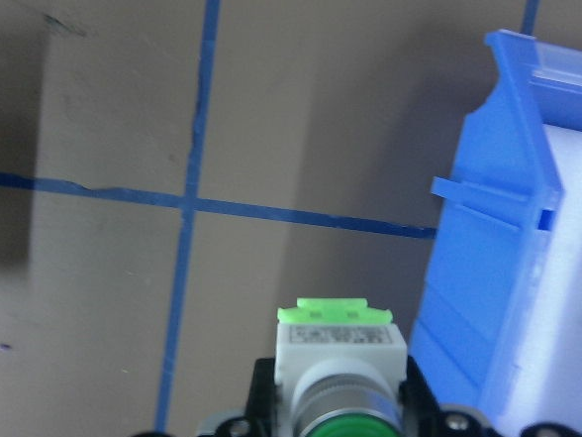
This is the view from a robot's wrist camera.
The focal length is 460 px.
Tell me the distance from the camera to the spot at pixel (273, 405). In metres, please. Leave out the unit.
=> 0.133
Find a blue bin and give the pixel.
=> (520, 274)
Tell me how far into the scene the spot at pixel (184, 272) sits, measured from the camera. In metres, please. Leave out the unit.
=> 0.359
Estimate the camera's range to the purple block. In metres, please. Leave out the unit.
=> Not in view
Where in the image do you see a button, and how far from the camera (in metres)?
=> (341, 357), 0.146 metres
